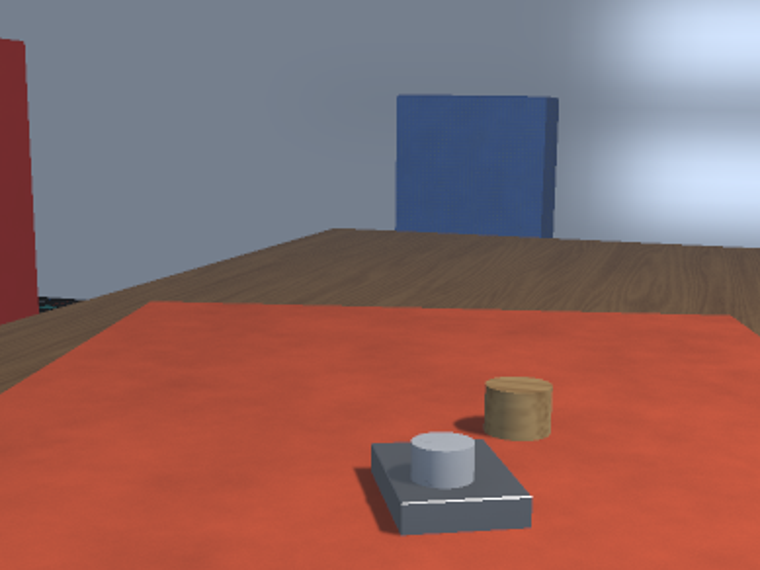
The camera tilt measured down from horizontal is 9°.
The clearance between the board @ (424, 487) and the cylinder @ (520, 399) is 3.9 cm.
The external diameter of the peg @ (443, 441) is 2.4 cm.
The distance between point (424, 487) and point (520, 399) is 10.5 cm.
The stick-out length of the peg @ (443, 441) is 1.4 cm.
